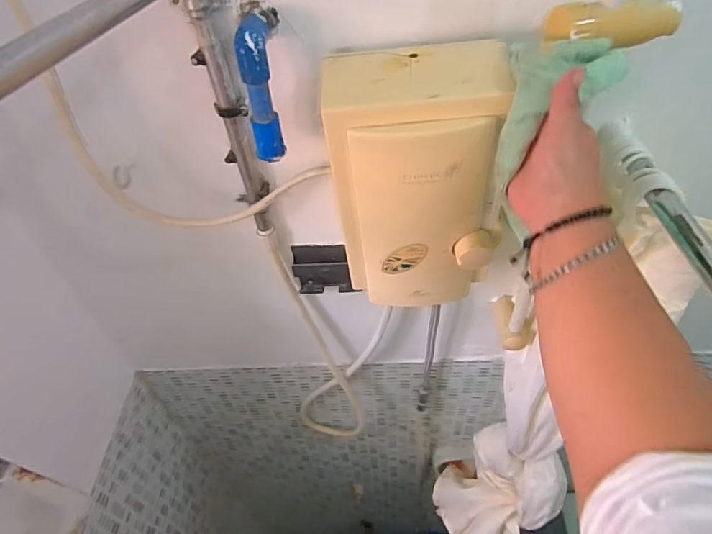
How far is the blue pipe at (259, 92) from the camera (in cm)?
43.5
